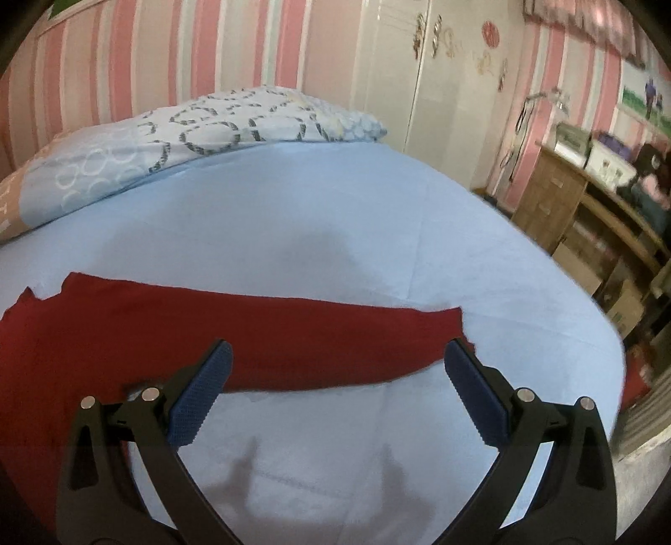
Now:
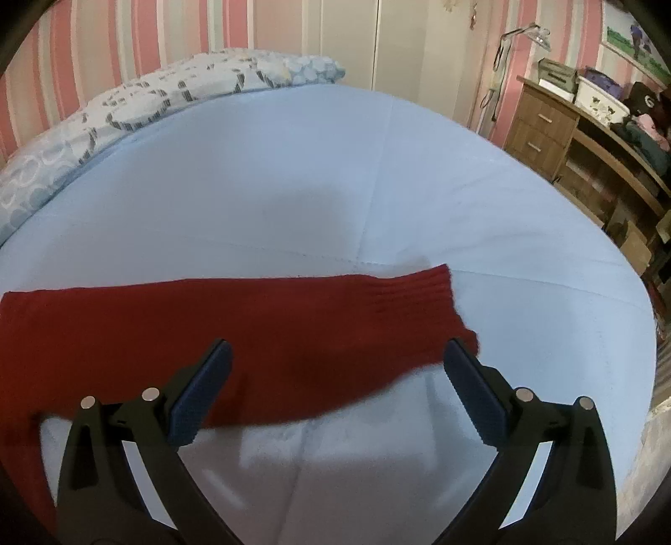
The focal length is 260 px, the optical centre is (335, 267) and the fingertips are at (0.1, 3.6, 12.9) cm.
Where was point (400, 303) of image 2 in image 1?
[424, 333]
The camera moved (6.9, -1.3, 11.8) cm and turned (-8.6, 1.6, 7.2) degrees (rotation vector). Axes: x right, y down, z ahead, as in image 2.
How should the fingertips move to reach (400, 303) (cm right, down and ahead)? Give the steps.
Match in image 1: (424, 333)
Lens distortion: too large to triangulate
Depth ~ 16.9 cm
Right of the camera = (x - centre x) * depth / focal length = (400 - 335) * 16.9 / 260 = 4.2 cm
Down from the camera = (y - centre y) * depth / focal length = (303 - 267) * 16.9 / 260 = 2.3 cm
Offset = (right, down, depth) - fingertips = (4.2, 2.3, 16.9) - (0.1, 3.6, 12.9) = (4.1, -1.3, 4.0) cm
Between the fingers? no
